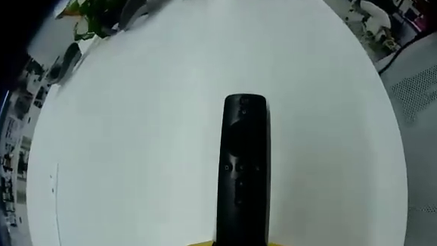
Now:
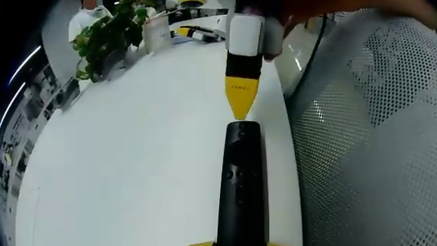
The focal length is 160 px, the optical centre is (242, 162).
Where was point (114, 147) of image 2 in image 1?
[210, 102]
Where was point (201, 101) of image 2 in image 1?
[313, 56]
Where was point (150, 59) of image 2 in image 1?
[184, 1]
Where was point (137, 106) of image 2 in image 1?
[217, 48]
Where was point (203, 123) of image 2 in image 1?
[331, 83]
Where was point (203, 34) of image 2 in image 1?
out of view
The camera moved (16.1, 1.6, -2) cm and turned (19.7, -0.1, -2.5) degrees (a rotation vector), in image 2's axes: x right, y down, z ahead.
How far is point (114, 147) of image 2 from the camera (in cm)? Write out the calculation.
Same point in image 1: (210, 102)
Lens distortion: too large to triangulate
Depth by eye: about 18.2 cm
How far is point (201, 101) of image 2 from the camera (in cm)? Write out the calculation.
Same point in image 1: (313, 56)
Lens distortion: too large to triangulate
Depth by eye: about 22.0 cm
